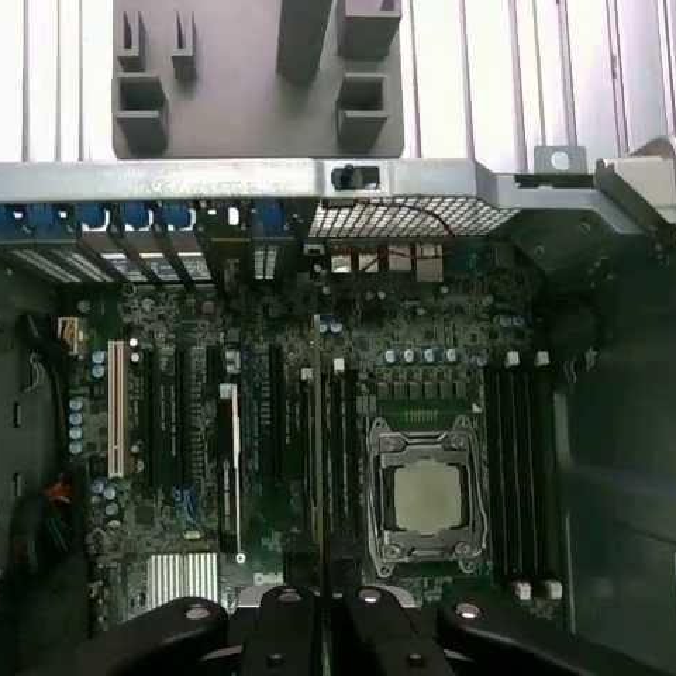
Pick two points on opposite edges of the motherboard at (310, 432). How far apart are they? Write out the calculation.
True size ≈ 27.4 cm
Edge pixels: (69, 453), (488, 417)
Size in the image = √((488 - 69)² + (453 - 417)²) = 421 px
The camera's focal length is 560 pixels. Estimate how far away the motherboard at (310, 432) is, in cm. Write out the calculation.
Depth = focal length · true size / size in the image = 560 · 27.4 / 421 = 36.4 cm
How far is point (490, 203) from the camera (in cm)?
23.9
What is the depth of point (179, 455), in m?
0.356
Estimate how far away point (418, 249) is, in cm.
35.1
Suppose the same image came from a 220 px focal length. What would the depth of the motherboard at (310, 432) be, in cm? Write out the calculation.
Depth = focal length · true size / size in the image = 220 · 27.4 / 421 = 14.3 cm
